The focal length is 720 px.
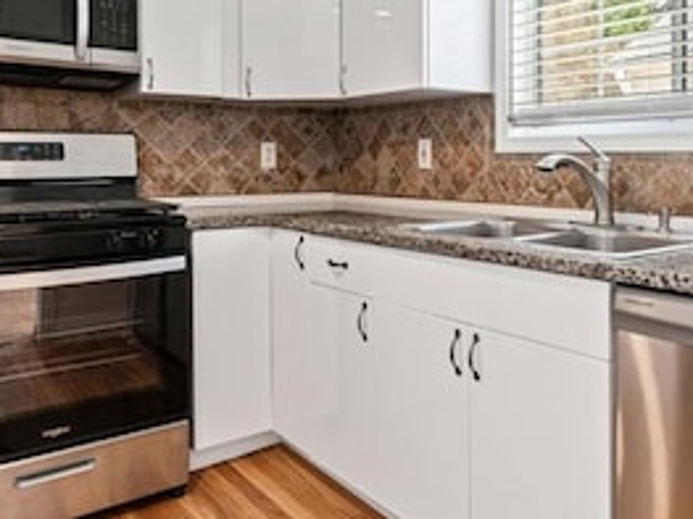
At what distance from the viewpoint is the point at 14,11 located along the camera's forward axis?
2.43 m

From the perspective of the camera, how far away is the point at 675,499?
1.35m

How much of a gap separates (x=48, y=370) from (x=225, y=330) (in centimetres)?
58

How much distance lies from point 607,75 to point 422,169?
38.1 inches

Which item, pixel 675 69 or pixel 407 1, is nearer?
pixel 675 69

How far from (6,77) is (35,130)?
0.22 metres

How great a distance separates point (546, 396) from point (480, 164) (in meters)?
1.23

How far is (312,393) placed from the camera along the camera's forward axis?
8.52ft

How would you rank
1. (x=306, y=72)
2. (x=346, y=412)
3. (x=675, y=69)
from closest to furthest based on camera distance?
(x=675, y=69) < (x=346, y=412) < (x=306, y=72)

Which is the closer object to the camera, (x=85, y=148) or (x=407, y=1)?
(x=407, y=1)

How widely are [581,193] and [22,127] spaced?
205 cm

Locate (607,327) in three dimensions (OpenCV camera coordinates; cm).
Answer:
(54, 14, 144)

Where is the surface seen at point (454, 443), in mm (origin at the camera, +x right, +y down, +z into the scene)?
(299, 475, 1937)

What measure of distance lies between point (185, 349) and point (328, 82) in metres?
1.12

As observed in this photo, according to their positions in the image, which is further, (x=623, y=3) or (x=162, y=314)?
(x=162, y=314)

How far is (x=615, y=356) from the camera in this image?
1.43m

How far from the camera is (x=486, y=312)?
176 centimetres

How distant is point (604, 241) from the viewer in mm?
1992

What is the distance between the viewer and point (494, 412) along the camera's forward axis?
1781 mm

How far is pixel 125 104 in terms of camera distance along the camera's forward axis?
119 inches

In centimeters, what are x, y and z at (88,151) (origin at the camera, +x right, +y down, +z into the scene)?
(-96, -43, 289)

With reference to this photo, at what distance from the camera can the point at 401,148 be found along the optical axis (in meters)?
3.05

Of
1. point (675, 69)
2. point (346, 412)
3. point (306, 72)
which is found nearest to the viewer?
point (675, 69)
